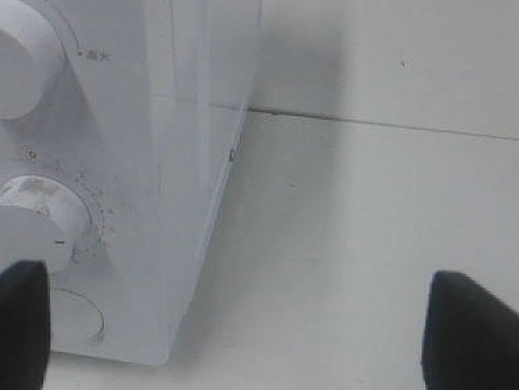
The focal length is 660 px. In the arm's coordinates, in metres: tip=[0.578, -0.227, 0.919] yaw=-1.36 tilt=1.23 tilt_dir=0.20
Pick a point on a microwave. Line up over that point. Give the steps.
Microwave: pixel (42, 13)
Going straight down, the gripper lands: below the image
Offset right in the image ≈ -0.062 m
Offset up in the image ≈ 0.116 m
Image right, in the arm's axes = (cos(yaw), sin(yaw)) = (cos(-1.36), sin(-1.36)) = (0.209, -0.978)
Image up, in the arm's axes = (-sin(yaw), cos(yaw)) = (0.978, 0.209)
Move = offset right × image right + offset up × image up = -0.062 × (0.209, -0.978) + 0.116 × (0.978, 0.209) = (0.100, 0.085) m
Target = tip + move = (0.578, -0.227) + (0.100, 0.085) = (0.678, -0.142) m
Distance to move = √(0.100² + 0.085²) = 0.131 m
Lined up before moving (within 0.02 m)? 0.131 ≥ 0.02, so no
